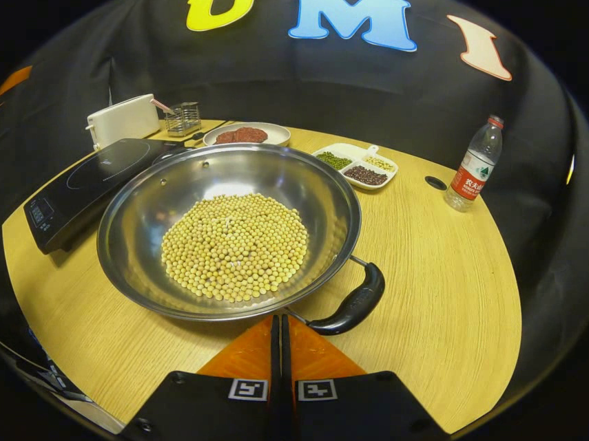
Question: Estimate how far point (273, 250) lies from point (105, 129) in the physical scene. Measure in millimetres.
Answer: roughly 616 mm

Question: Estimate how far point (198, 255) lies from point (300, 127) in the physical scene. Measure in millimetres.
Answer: roughly 582 mm

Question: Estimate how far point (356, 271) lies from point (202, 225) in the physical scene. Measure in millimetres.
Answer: roughly 198 mm

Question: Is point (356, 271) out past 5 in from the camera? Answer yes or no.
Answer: yes

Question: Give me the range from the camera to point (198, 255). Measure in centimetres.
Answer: roughly 22.8 cm

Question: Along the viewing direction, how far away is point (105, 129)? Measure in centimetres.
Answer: roughly 39.6 cm

